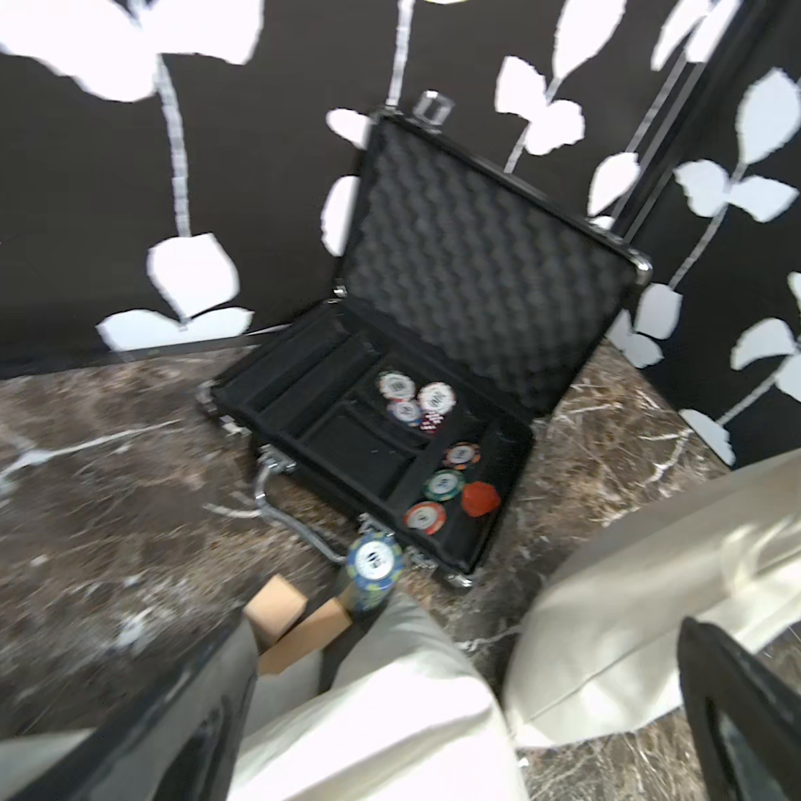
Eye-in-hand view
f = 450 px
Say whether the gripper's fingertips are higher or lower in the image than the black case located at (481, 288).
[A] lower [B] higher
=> A
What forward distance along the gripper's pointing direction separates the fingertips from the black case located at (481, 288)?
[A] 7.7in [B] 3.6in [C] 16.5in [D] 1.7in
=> C
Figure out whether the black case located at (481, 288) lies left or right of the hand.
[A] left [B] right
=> B
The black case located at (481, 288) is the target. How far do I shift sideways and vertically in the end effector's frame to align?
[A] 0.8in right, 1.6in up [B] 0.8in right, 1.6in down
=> B
